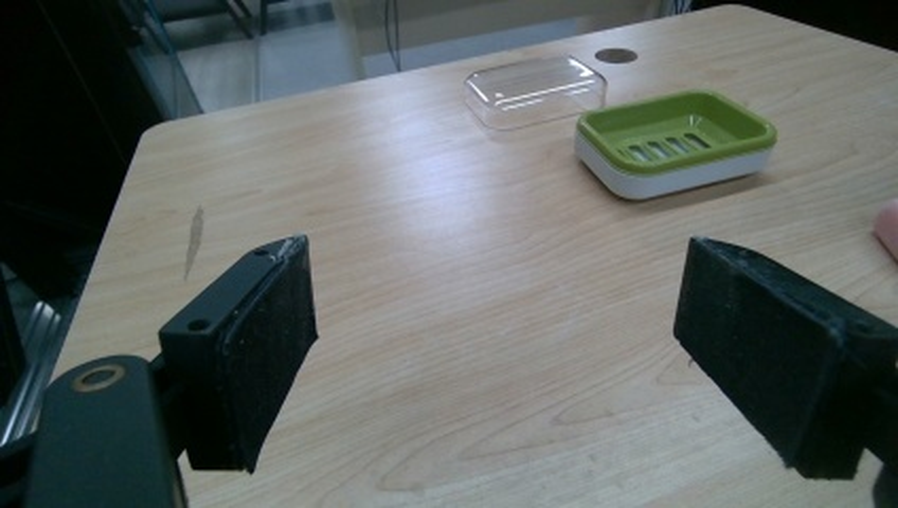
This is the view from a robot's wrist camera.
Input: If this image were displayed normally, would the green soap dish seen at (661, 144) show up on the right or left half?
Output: Right
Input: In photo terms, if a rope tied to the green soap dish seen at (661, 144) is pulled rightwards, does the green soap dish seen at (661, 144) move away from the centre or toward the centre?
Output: Away from the centre
